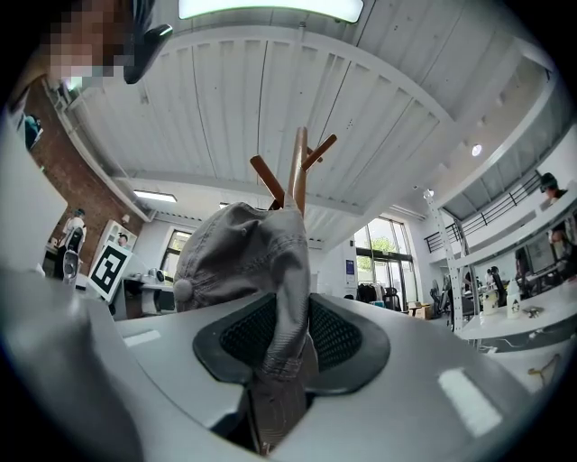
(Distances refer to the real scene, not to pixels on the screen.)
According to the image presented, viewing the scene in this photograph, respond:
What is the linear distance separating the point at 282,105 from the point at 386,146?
1.308 m

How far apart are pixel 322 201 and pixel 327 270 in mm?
2161

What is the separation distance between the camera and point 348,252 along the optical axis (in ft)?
13.101

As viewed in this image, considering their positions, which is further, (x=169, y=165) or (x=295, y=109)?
(x=169, y=165)

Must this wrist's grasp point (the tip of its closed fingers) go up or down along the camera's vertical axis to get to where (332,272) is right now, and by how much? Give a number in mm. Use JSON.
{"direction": "down", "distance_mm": 1147}

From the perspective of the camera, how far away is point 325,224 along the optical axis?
10.110 ft

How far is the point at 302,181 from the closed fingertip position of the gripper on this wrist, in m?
0.190

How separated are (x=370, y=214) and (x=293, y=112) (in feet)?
6.450

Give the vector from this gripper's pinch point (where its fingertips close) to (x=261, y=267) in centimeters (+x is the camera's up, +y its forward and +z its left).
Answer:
(1.8, 1.3, 1.9)

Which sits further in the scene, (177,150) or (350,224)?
(350,224)

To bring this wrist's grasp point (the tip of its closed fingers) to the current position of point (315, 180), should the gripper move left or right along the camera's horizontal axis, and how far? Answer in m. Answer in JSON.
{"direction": "right", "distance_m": 0.408}

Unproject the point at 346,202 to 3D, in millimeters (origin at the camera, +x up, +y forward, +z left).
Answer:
(484, 2349, -1040)

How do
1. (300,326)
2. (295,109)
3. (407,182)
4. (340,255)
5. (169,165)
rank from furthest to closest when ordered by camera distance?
(340,255) → (169,165) → (407,182) → (295,109) → (300,326)

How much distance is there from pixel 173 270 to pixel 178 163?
319.0 centimetres

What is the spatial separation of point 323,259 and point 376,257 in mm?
2245

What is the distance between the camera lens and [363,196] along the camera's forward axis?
214.0 centimetres

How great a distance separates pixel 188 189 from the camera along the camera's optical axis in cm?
239.7

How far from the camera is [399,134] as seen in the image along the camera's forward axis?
1138mm

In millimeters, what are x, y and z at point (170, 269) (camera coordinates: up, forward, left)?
(-1210, 3236, 3568)

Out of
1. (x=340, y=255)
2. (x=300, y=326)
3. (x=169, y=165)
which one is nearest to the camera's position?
(x=300, y=326)

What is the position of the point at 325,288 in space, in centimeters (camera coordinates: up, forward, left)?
(-156.7, 337.3, -93.7)

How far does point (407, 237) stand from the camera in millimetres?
4931

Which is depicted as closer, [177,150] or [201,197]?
[177,150]

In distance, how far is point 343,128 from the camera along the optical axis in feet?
4.100

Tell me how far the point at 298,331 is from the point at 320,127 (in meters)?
1.725

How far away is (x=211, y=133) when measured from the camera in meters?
1.397

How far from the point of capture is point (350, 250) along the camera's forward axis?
13.254 ft
